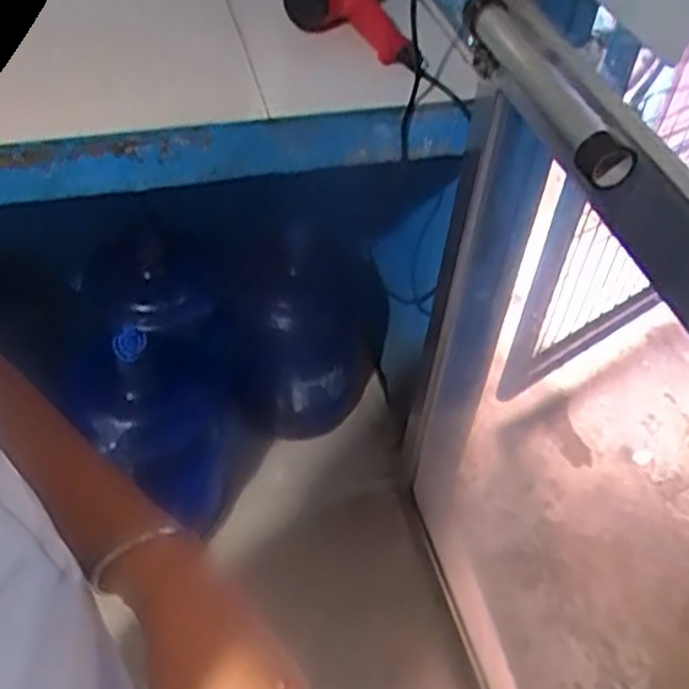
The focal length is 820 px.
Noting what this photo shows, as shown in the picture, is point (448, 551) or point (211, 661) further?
point (448, 551)

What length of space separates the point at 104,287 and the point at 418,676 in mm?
886

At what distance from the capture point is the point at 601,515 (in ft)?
5.588

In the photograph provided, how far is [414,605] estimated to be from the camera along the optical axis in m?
1.500

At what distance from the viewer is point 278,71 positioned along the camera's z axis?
114.6 cm

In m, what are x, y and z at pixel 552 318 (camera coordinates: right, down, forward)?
(0.441, -0.056, 1.744)

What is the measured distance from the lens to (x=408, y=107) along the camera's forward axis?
108.9 centimetres

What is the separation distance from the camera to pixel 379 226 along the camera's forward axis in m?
1.320

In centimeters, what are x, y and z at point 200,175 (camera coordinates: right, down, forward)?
(-18.4, -21.5, 103.1)

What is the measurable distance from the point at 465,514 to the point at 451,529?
2.17 inches

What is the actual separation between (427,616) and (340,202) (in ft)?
2.464

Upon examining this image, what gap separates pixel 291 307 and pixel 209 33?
481mm

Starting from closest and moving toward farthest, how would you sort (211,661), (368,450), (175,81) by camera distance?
(211,661) → (175,81) → (368,450)

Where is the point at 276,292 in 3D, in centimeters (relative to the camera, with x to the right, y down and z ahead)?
(-12.2, -9.3, 145.3)

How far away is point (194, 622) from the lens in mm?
394

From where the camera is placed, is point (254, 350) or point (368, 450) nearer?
point (254, 350)

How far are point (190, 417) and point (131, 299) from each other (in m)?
0.248

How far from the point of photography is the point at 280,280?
146.6 centimetres

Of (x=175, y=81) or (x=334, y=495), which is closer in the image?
(x=175, y=81)

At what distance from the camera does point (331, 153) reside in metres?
1.100

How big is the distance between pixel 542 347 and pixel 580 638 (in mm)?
644

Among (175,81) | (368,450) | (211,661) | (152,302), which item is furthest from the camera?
(368,450)

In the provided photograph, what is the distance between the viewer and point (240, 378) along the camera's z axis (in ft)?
5.077
